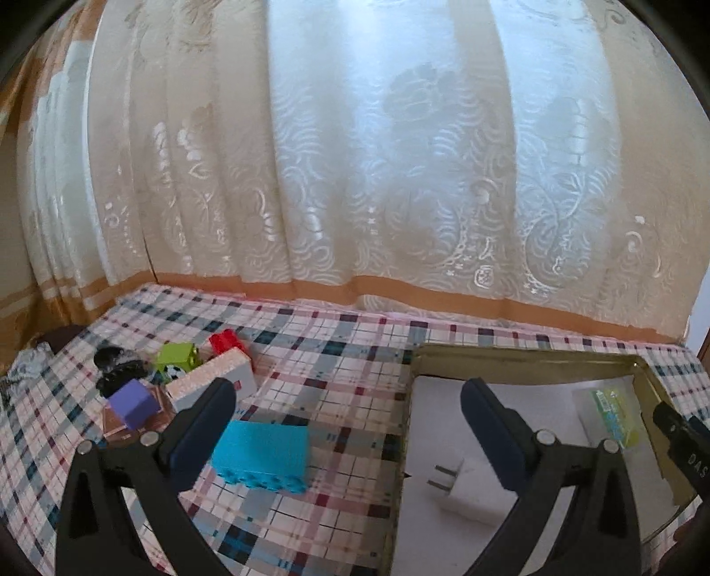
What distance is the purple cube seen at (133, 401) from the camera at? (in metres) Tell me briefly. About 0.166 metres.
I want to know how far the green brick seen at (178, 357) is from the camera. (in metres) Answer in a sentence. It's 0.230 metres away.
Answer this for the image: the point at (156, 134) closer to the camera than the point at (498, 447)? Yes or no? No.
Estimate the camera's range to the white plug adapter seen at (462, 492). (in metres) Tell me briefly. Roughly 0.136 metres.
